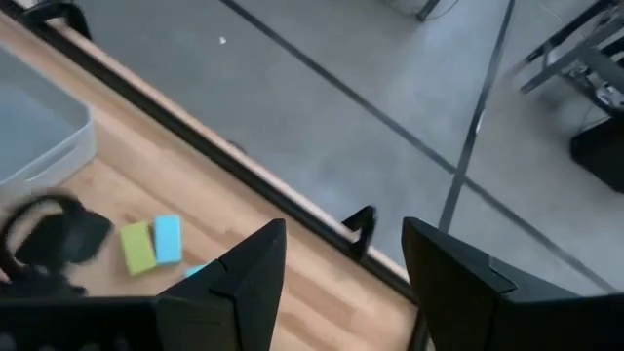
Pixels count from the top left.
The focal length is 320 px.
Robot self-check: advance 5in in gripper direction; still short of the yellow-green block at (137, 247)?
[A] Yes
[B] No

[A] Yes

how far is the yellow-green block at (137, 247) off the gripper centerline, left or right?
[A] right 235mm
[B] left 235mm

[B] left 235mm

